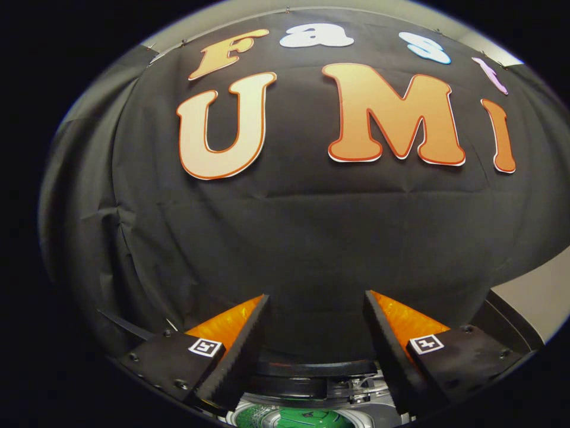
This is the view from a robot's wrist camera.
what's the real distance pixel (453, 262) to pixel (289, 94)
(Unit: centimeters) Straight line: 69.1 centimeters.
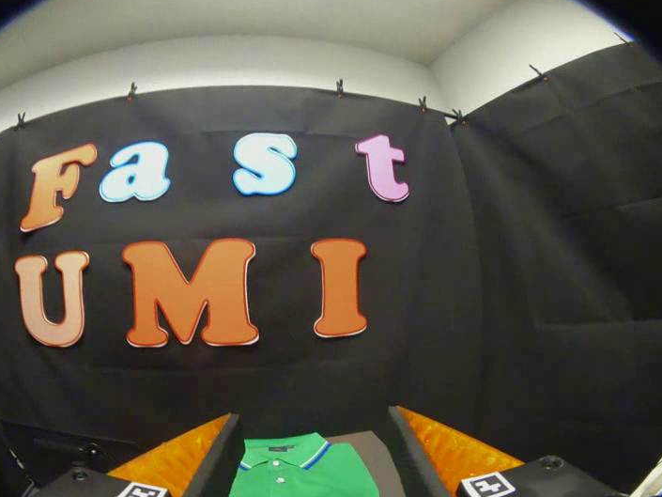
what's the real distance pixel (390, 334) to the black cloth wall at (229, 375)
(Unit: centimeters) Straight line: 52.0 centimeters.
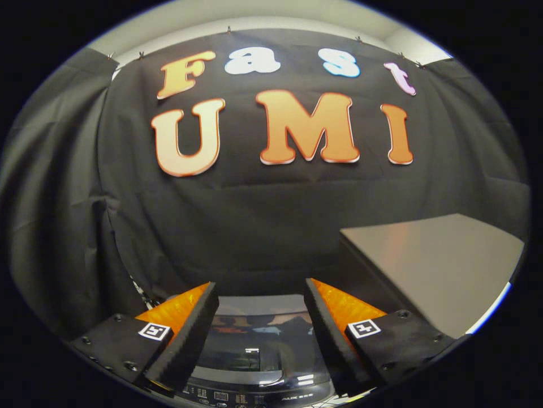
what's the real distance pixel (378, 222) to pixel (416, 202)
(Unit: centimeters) Straight line: 25.1 centimeters.
